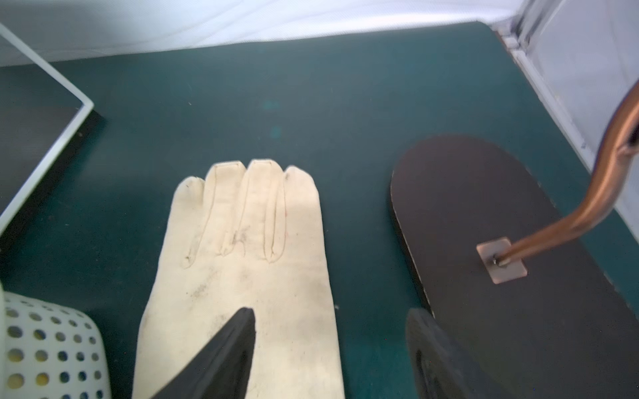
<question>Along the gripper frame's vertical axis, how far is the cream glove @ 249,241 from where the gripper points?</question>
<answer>0.027 m down</answer>
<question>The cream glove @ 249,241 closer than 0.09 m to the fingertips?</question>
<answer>no</answer>
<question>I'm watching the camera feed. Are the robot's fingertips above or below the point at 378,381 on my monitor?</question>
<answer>above</answer>
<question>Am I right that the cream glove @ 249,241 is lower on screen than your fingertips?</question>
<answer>no</answer>
